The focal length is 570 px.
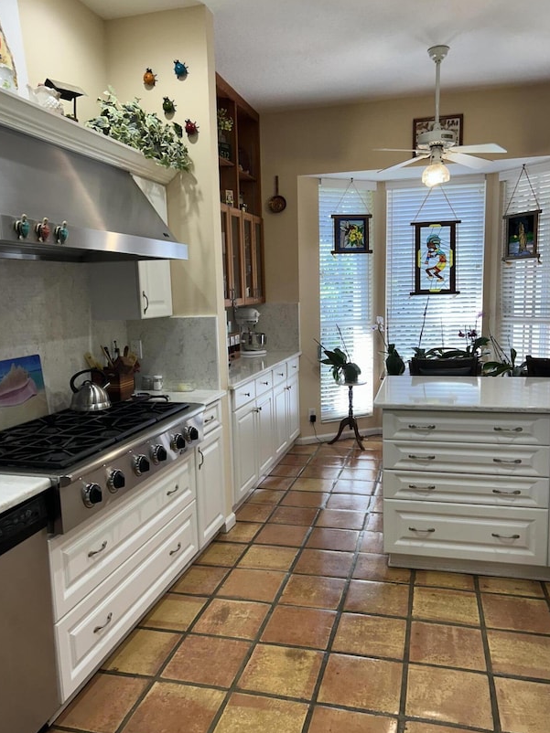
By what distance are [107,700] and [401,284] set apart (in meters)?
4.40

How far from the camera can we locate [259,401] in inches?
165

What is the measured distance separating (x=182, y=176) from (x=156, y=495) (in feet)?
6.00

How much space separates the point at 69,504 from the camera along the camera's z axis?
1.93 meters

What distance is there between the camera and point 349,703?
2.07m

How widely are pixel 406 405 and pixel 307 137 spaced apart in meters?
3.20

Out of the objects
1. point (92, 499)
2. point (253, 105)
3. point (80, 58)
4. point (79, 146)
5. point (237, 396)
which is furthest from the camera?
point (253, 105)

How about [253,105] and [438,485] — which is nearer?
[438,485]

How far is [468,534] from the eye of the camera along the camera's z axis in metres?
2.86

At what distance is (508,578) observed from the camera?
9.46 feet

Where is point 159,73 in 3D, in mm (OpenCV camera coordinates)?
(-655, -1666, 3269)

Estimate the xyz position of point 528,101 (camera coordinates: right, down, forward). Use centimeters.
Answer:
(206, -215, 463)

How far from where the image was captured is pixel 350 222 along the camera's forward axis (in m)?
5.37

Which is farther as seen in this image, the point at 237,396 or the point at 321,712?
the point at 237,396

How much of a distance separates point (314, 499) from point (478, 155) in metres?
3.13

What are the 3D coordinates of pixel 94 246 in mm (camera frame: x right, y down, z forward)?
(-714, -476, 2272)

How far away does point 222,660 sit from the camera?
7.65ft

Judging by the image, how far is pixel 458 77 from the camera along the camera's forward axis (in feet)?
14.4

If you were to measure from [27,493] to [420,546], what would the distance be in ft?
6.49

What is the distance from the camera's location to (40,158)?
2343 millimetres

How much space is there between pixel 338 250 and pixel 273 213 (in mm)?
701

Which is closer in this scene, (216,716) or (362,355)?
(216,716)

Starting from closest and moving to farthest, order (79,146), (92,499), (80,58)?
(92,499) < (79,146) < (80,58)
